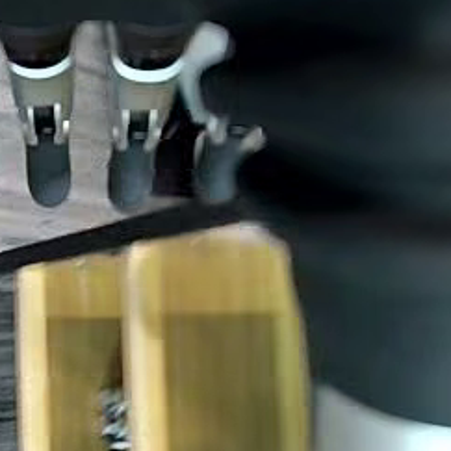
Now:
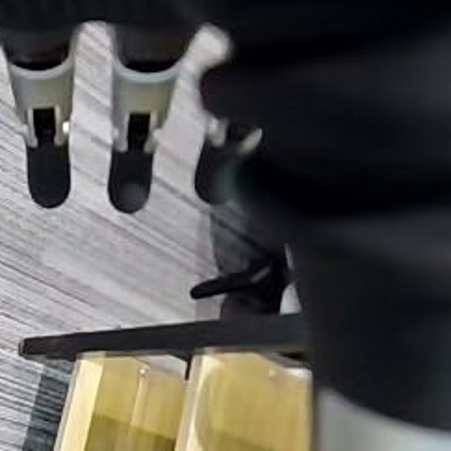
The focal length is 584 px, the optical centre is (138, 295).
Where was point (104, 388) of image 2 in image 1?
[50, 292]
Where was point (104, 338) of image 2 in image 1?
[40, 249]
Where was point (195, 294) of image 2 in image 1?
hidden
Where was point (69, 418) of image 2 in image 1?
[25, 329]
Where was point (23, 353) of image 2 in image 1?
out of view
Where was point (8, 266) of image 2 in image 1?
out of view
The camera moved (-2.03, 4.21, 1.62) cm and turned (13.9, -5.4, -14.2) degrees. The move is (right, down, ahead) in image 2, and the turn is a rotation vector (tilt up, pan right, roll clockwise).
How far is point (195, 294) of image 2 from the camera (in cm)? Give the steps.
Same point in image 1: hidden, so can't triangulate
Depth ≈ 94.2 cm
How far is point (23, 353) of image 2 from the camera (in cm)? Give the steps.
Same point in image 1: out of view, so can't triangulate
Depth ≈ 74.4 cm
